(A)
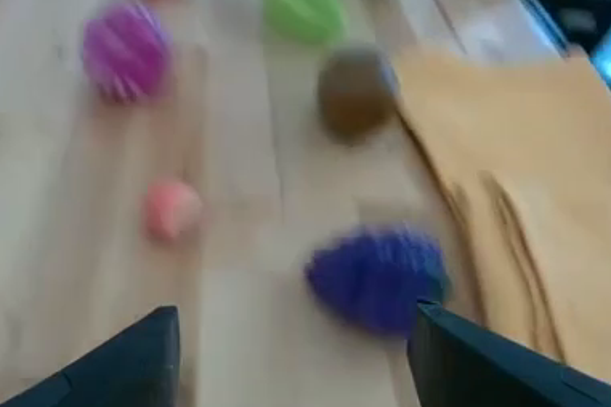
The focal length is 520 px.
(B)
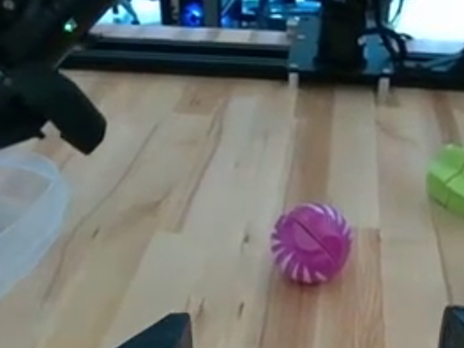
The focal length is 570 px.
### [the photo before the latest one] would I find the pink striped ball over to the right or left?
left

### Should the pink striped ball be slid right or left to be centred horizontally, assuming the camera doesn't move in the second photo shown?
left

